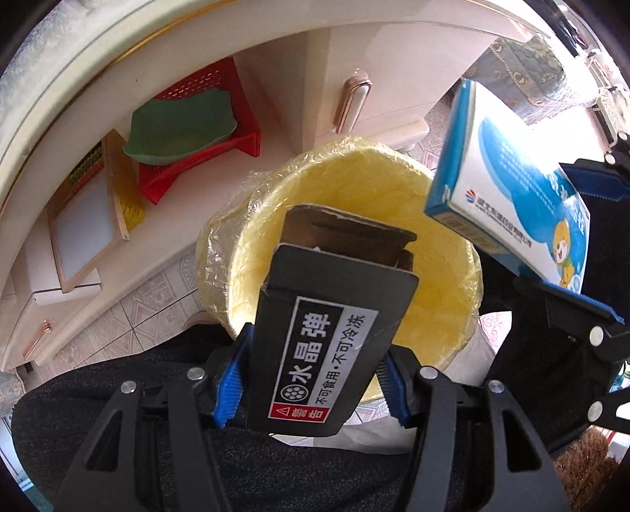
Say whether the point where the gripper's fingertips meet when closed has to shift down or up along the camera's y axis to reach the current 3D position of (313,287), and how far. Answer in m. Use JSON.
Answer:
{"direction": "up", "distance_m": 0.028}

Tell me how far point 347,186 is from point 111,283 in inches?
19.03

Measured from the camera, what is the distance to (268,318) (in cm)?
7.5

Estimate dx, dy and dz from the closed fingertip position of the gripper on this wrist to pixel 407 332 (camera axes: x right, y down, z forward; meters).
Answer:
(0.120, 0.049, 0.148)

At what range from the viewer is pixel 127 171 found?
0.31m

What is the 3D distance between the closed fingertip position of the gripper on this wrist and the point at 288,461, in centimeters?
13.6

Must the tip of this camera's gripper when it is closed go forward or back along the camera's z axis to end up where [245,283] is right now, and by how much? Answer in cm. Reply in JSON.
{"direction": "forward", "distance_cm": 9.3}

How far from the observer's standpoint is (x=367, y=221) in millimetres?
77

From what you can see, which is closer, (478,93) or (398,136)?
(478,93)

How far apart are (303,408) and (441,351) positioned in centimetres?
18.8

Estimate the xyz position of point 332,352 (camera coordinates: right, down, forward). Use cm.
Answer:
(0.7, 3.1, 8.3)

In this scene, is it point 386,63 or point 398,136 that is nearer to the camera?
point 386,63

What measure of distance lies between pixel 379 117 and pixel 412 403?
0.37m

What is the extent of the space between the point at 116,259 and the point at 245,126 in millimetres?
353

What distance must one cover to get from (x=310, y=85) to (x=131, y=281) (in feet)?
1.48

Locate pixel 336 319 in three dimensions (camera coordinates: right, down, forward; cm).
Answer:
(0.8, 1.8, 7.7)

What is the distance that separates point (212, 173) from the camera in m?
0.36

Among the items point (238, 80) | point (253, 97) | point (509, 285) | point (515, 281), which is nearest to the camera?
point (515, 281)

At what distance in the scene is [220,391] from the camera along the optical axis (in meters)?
0.07

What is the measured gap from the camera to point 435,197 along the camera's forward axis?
0.225 feet

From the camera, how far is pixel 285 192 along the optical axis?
20.9 cm

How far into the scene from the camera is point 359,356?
0.08 m

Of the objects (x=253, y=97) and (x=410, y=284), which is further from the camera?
(x=253, y=97)

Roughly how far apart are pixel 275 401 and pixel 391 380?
0.164 ft

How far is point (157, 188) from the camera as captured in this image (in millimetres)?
309

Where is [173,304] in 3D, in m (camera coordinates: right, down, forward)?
(-0.318, 0.090, 0.484)

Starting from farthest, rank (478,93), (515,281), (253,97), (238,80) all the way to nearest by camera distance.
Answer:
(253,97), (238,80), (515,281), (478,93)
